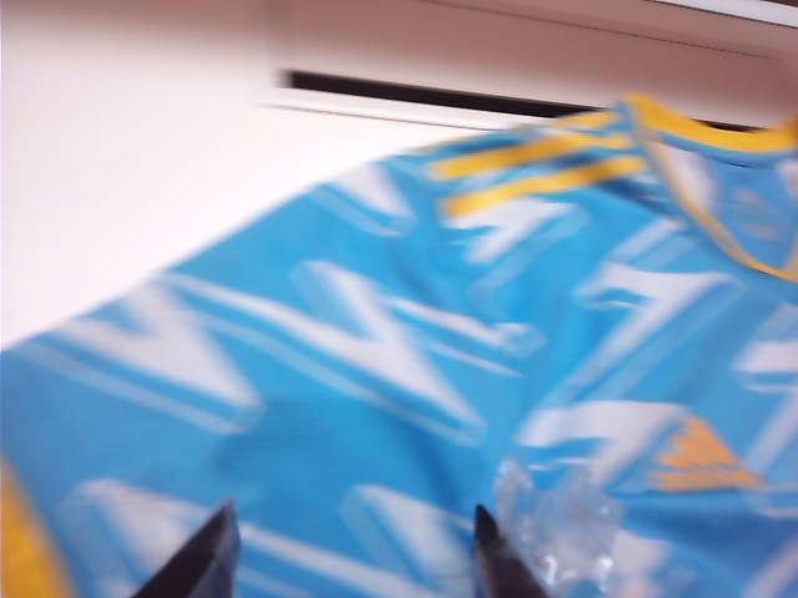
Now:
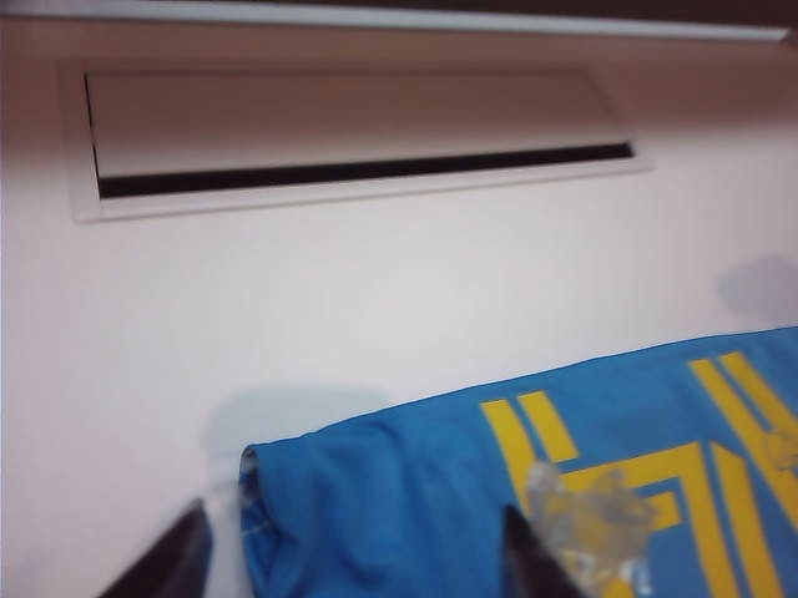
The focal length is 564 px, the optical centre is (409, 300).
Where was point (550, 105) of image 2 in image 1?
[741, 86]
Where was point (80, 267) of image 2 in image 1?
[268, 147]
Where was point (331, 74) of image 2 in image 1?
[519, 17]
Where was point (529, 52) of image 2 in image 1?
[722, 33]
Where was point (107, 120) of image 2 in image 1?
[308, 23]
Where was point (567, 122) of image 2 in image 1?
[759, 106]
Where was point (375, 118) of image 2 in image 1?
[560, 66]
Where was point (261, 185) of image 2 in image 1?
[441, 106]
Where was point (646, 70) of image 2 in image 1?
out of view
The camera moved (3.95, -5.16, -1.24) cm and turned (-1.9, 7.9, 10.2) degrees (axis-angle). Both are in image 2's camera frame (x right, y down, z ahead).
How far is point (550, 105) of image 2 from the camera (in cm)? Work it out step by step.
Match in image 1: (741, 86)
Lens distortion: small
With the camera's turn undone = (741, 86) rotated by (1.9, -7.9, -10.2) degrees = (606, 32)
Disparity in y = 32 − 105 = -73 px
Pixels from centre = 32 − 300 = -268 px
Depth = (focal length × move down − pixels from centre × move ahead) / disparity = (564 × (-5.16) − (-268) × (-1.24)) / (-73) = (-2910.24 − 332.32) / (-73) = -3242.56 / (-73) = 44.4 cm
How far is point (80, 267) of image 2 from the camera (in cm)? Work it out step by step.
Match in image 1: (268, 147)
Lens distortion: small
With the camera's turn undone = (268, 147) rotated by (1.9, -7.9, -10.2) degrees = (152, 155)
Disparity in y = 155 − 267 = -112 px
Pixels from centre = 155 − 300 = -145 px
Depth = (focal length × move down − pixels from centre × move ahead) / disparity = (564 × (-5.16) − (-145) × (-1.24)) / (-112) = (-2910.24 − 179.8) / (-112) = -3090.04 / (-112) = 27.6 cm
